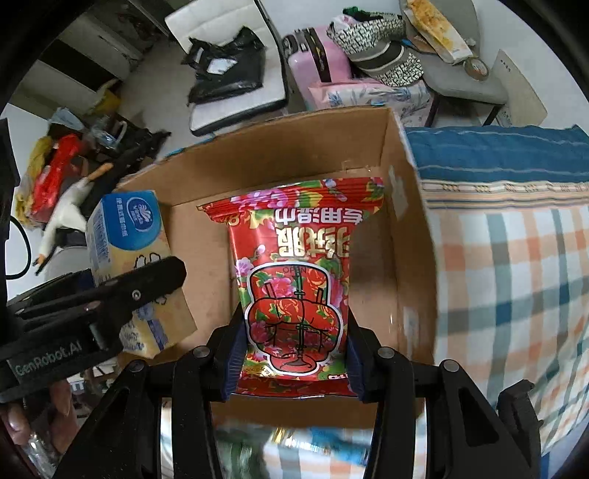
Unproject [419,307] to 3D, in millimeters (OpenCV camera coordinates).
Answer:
(98, 45, 151)

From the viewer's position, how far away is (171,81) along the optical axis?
160.6 centimetres

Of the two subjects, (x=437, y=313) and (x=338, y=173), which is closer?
(x=437, y=313)

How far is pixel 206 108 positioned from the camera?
2.468 feet

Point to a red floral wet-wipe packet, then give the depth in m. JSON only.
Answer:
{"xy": [295, 284], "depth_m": 0.097}

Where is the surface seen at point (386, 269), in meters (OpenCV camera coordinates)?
(0.101, 0.021, 0.229)

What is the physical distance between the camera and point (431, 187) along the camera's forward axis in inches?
8.93

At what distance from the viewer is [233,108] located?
71.4cm

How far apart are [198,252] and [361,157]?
0.795ft

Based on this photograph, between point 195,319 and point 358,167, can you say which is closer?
point 358,167

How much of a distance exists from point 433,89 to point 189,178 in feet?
2.819

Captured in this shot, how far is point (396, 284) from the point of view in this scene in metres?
0.224

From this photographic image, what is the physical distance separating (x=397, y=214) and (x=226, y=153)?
0.590ft

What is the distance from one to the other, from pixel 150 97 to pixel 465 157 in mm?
2734

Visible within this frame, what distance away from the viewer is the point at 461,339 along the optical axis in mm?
193

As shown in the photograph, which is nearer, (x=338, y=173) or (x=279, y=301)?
(x=279, y=301)

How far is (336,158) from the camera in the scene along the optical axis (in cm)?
23.1

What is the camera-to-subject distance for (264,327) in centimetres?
10.0
